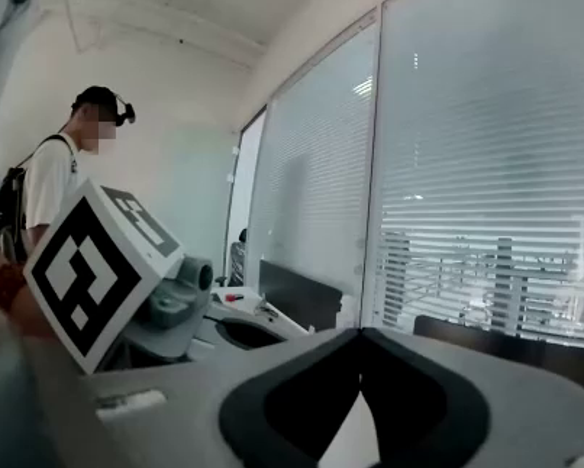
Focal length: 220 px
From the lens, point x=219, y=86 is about 2317 millimetres away.
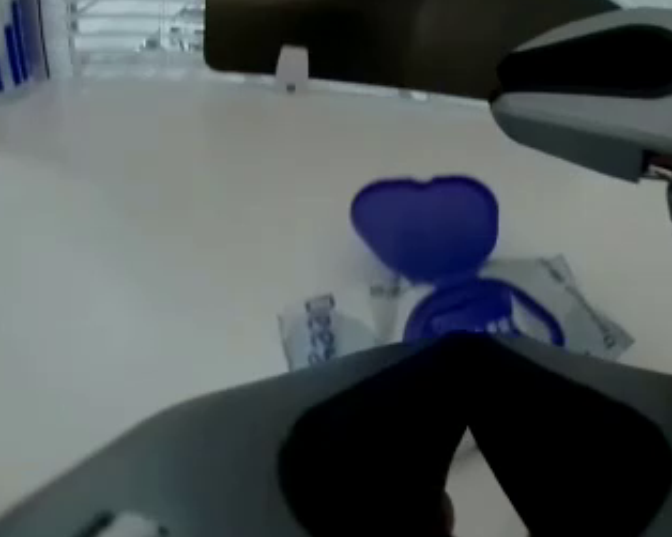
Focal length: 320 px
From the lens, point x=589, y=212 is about 298 millimetres away.
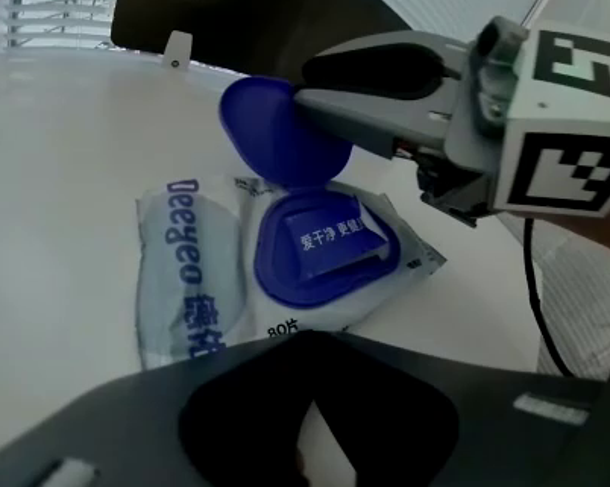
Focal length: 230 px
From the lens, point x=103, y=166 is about 126 millimetres away.
